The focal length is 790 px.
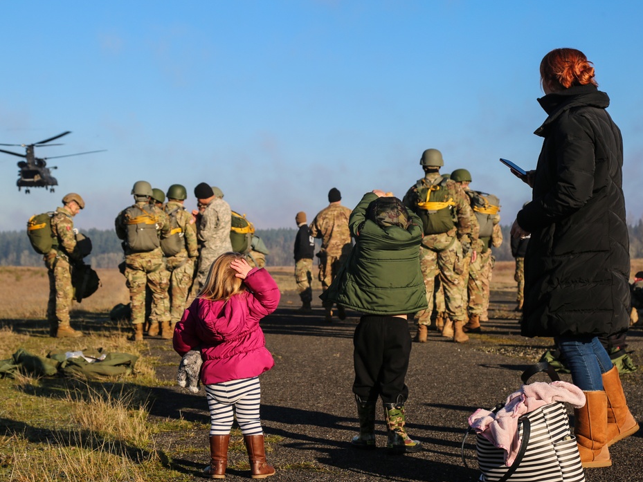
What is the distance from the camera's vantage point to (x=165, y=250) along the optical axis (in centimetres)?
1315

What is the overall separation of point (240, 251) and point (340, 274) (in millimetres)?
9235

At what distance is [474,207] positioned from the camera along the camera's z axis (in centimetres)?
1357

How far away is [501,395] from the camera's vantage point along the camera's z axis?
299 inches

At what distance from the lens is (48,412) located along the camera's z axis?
7149 millimetres

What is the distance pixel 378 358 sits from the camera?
561 centimetres

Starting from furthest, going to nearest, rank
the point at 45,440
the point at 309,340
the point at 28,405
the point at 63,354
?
the point at 309,340
the point at 63,354
the point at 28,405
the point at 45,440

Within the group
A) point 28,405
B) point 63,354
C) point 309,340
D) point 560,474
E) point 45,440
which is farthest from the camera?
point 309,340

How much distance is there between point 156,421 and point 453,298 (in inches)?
238

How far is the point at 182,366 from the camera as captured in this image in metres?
5.03

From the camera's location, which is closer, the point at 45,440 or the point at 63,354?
the point at 45,440

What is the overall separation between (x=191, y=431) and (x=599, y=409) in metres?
3.19

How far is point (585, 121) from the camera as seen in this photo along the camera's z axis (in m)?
4.63

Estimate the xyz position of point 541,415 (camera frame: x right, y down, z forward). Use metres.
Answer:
(1.17, 0.92, 4.21)

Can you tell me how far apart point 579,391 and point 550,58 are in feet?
6.52

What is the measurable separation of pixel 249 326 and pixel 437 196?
22.3 feet

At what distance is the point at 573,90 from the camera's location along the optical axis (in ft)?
15.6

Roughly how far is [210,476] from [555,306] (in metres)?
2.35

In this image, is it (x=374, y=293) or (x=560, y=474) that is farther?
(x=374, y=293)

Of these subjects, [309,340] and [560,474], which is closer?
[560,474]

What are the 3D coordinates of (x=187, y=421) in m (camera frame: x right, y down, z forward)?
(-1.13, 1.52, 6.70)

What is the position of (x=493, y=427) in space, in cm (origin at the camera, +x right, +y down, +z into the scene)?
(91, 98, 420)

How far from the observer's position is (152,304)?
44.0ft
